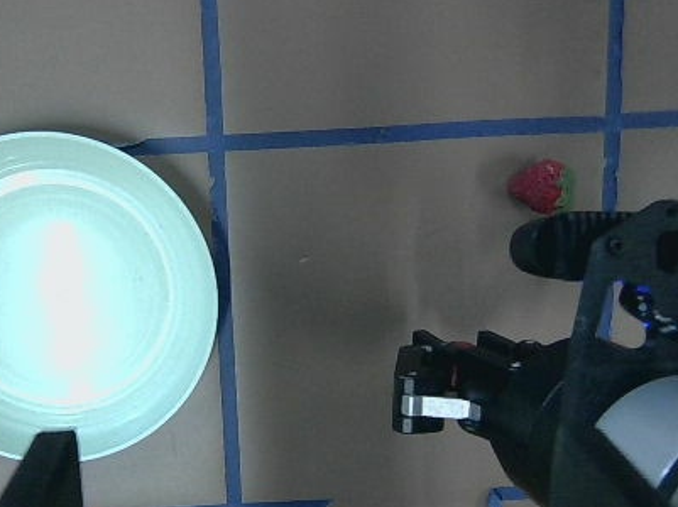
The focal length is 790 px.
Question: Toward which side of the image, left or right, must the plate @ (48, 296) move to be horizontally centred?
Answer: Right

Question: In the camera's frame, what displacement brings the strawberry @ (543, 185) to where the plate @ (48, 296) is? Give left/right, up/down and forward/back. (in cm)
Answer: Left 29.0 cm / down 6.5 cm / forward 2.6 cm

